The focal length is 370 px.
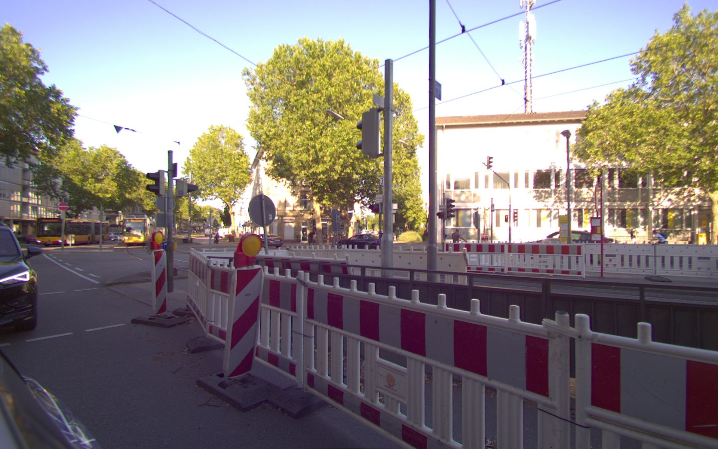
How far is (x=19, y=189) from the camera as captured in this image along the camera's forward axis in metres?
61.4

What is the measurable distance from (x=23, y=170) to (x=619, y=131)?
82.6 metres

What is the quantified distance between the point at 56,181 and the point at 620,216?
308ft

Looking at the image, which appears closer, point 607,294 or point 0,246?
point 0,246

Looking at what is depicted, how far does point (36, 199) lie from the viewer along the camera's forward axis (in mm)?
66795

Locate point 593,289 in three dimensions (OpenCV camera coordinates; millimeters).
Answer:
(6190, 1665, 9628)

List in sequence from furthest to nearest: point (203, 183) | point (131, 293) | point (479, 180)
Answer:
point (203, 183)
point (479, 180)
point (131, 293)

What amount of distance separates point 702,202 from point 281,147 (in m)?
38.6

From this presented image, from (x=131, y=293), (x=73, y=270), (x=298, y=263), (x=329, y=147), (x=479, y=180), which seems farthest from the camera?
(x=479, y=180)

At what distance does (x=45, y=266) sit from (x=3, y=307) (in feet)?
43.0

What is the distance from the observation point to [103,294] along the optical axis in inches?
340

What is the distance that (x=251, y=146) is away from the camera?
37.4 meters

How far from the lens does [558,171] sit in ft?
118

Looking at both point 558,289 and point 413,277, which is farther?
point 558,289

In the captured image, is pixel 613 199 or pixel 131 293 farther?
pixel 613 199

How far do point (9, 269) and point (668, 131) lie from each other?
1284 inches

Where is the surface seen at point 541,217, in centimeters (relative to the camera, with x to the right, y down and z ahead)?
(1846, -59, 3667)

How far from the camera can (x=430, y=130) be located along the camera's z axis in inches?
171

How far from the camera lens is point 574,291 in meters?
10.2

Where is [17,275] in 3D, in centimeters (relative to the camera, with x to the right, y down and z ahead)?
(-491, 74, 544)

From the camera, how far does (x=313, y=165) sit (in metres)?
35.3

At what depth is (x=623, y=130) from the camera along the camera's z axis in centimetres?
2542

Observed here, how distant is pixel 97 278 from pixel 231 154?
4923cm
